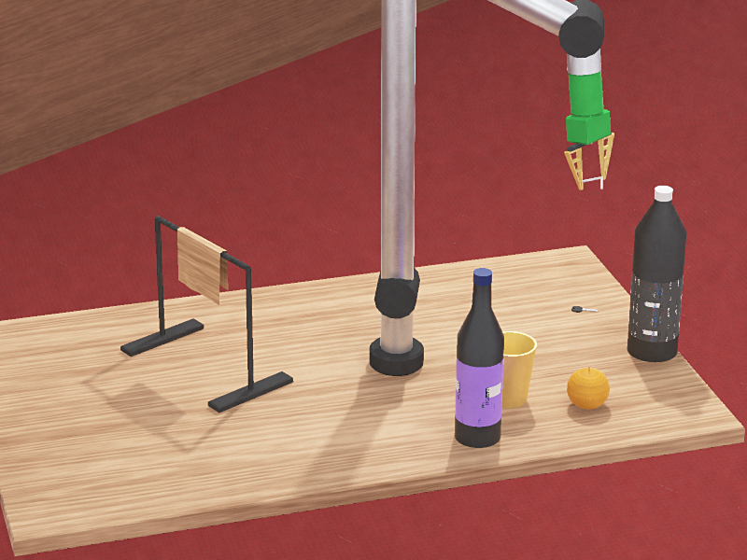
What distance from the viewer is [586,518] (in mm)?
4710

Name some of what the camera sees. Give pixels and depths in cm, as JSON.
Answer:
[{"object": "bottle", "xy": [656, 281], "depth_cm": 375.9}]

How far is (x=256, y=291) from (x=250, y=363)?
0.390 meters

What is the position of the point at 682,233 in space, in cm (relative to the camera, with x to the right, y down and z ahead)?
(52.5, -7.9, 374.0)

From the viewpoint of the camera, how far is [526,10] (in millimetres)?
3503

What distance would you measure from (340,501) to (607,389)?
0.511 meters

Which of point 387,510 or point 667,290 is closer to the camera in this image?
point 667,290

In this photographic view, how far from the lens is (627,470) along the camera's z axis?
4882 millimetres

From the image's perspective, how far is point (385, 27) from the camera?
3.521 meters

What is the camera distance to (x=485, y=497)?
4.783 meters

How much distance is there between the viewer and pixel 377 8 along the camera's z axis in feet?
23.997

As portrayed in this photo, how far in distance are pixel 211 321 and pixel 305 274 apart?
70.00 inches

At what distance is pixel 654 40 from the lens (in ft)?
23.825

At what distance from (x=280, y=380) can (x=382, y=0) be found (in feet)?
2.235

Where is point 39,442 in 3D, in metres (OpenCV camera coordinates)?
(-0.543, 0.265, 3.579)

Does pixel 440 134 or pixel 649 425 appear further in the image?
pixel 440 134

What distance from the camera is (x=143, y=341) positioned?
12.675ft

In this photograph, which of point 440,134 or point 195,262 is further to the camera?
point 440,134
